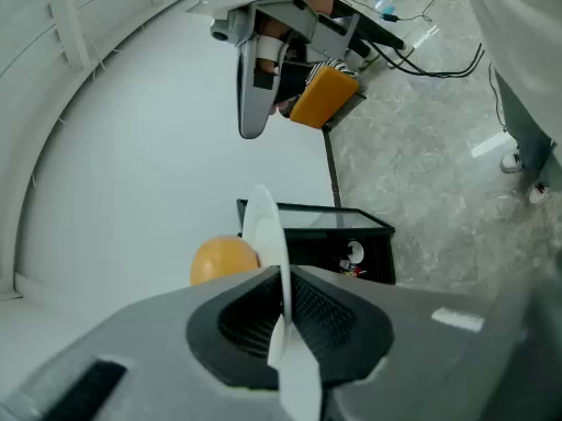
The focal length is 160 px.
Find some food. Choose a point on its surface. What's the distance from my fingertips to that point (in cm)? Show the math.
Where the fingertips would meet: at (287, 263), depth ≈ 11.0 cm
Food: at (222, 260), depth ≈ 12.2 cm
Ahead = object depth − fingertip depth = 12.2 − 11.0 = 1.2 cm
Right of the fingertips ≈ -5.1 cm
Down from the fingertips ≈ 0.5 cm
Total distance = √(ahead² + right² + down²) = √(1.2² + (-5.1)² + 0.5²) = 5.3 cm
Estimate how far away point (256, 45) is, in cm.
11.6
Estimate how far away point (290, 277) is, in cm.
7.6
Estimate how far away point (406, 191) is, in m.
0.970
